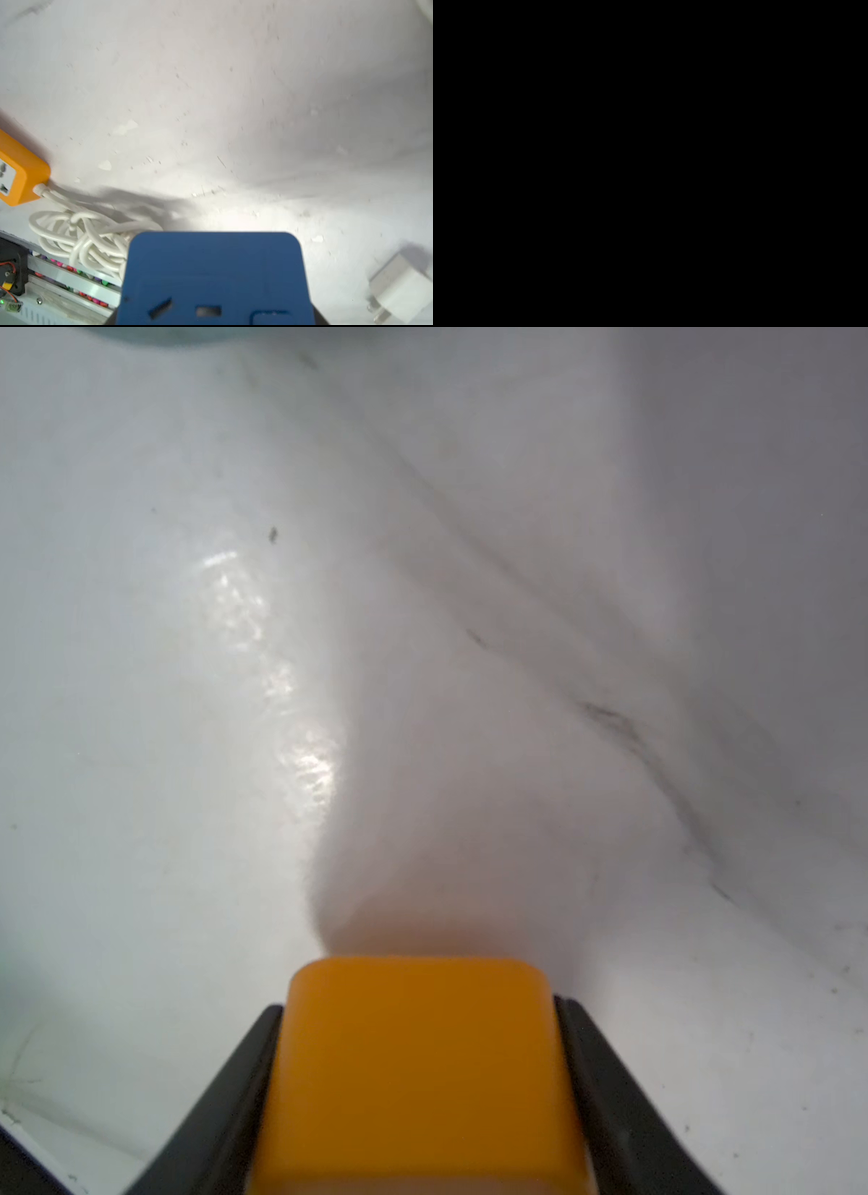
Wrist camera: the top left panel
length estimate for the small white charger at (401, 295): 5.0 cm.
